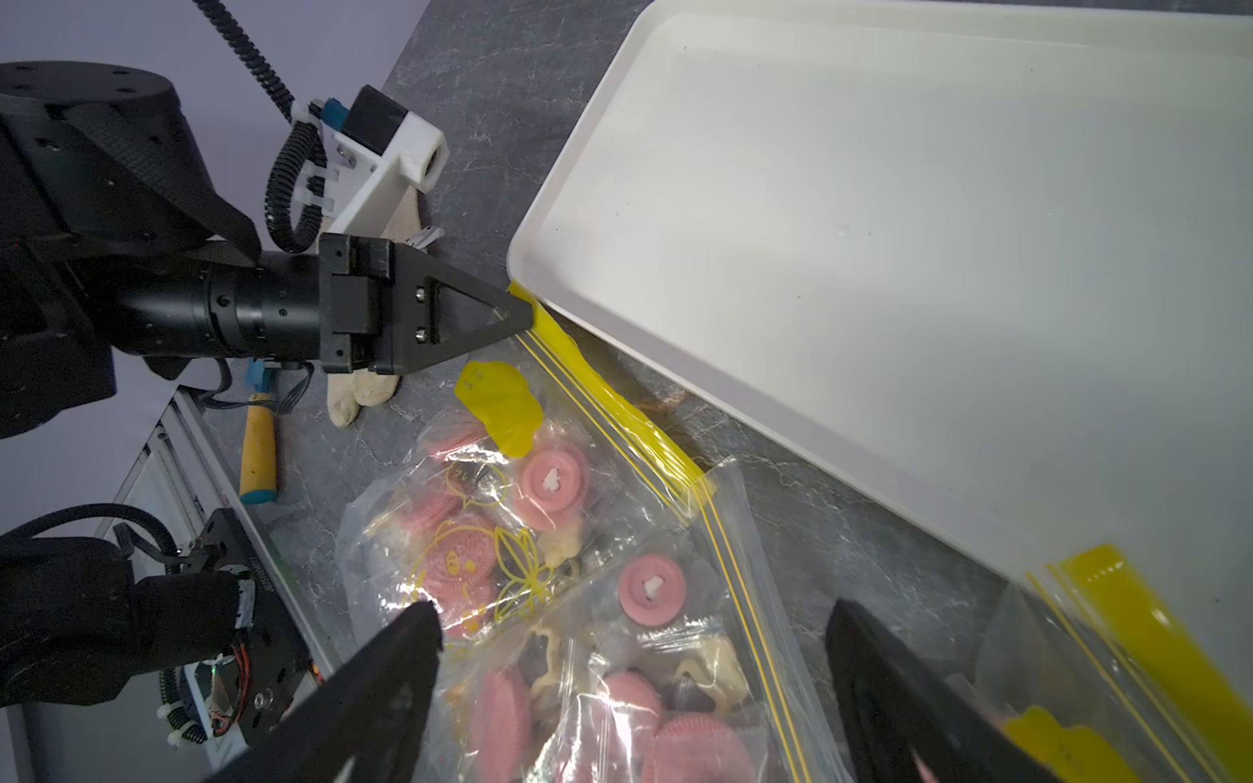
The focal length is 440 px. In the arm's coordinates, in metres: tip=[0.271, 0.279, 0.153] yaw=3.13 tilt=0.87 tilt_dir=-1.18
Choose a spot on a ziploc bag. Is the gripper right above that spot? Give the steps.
Ziploc bag: at (532, 403)
Spot straight below the gripper: (741, 584)
Offset right in the picture ≈ -0.107 m
Offset up in the picture ≈ 0.085 m
Picture right, in the arm's axes = (cos(yaw), sin(yaw)) = (cos(3.13), sin(3.13)) = (-1.000, 0.012)
Picture up, in the arm's axes = (-sin(yaw), cos(yaw)) = (-0.012, -1.000)
Move = offset right · picture right + offset up · picture up = -0.107 · (-1.000, 0.012) + 0.085 · (-0.012, -1.000) = (0.106, -0.086) m
Target = tip + move = (0.271, 0.279) + (0.106, -0.086) = (0.377, 0.193) m
Length of the move = √(0.106² + (-0.086)²) = 0.136 m
Lined up (within 0.02 m)? 0.136 ≥ 0.02, so no
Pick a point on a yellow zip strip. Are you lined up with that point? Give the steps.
Yellow zip strip: at (1037, 585)
Spot straight below the gripper: (741, 584)
Offset right in the picture ≈ 0.105 m
Offset up in the picture ≈ 0.004 m
Picture right, in the arm's axes = (cos(yaw), sin(yaw)) = (cos(3.13), sin(3.13)) = (-1.000, 0.012)
Picture up, in the arm's axes = (-sin(yaw), cos(yaw)) = (-0.012, -1.000)
Move = offset right · picture right + offset up · picture up = 0.105 · (-1.000, 0.012) + 0.004 · (-0.012, -1.000) = (-0.105, -0.003) m
Target = tip + move = (0.271, 0.279) + (-0.105, -0.003) = (0.166, 0.276) m
Length of the move = √((-0.105)² + (-0.003)²) = 0.105 m
Lined up (within 0.02 m)? 0.105 ≥ 0.02, so no
